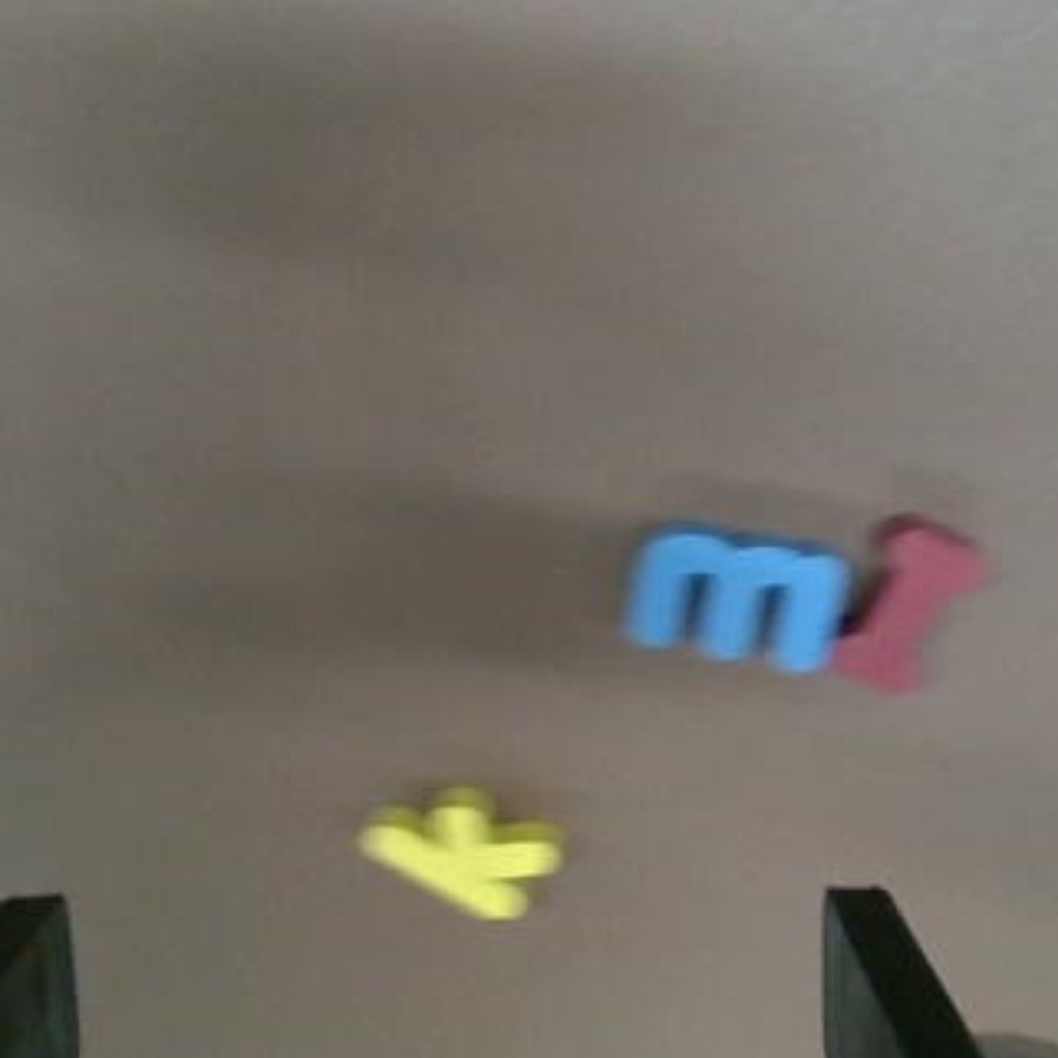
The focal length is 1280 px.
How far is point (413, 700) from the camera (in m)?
0.251
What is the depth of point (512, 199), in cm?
21.9
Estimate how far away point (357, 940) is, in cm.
27.1
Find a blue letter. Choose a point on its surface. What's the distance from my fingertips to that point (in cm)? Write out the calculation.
Where the fingertips would meet: pixel (451, 911), depth ≈ 16.4 cm
Blue letter: pixel (743, 571), depth ≈ 22.9 cm
Ahead = object depth − fingertip depth = 22.9 − 16.4 = 6.5 cm
Right of the fingertips ≈ 4.8 cm
Down from the fingertips ≈ -3.7 cm
Distance = √(ahead² + right² + down²) = √(6.5² + 4.8² + (-3.7)²) = 8.9 cm
